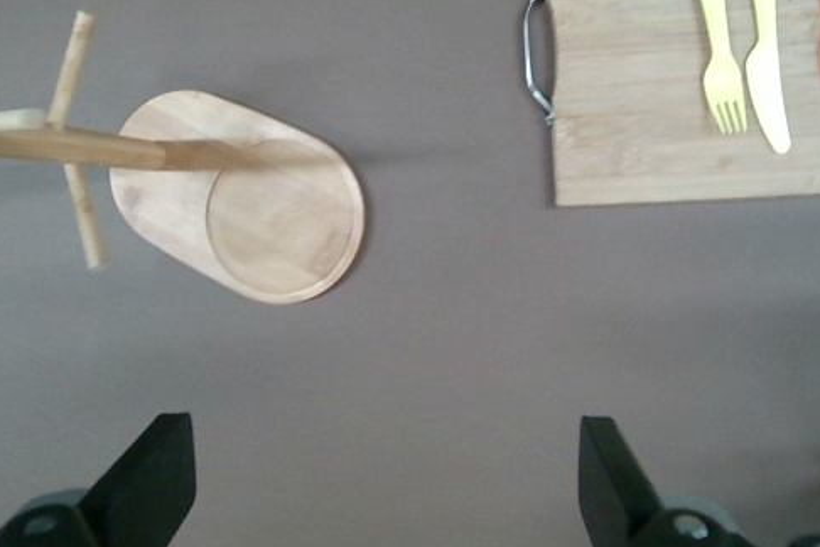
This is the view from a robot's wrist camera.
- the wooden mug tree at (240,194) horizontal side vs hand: Left.
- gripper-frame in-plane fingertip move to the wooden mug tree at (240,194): 14 cm to the left; 4 cm up.
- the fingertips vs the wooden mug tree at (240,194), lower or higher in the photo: Lower.
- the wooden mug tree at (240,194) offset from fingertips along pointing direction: 36 cm.
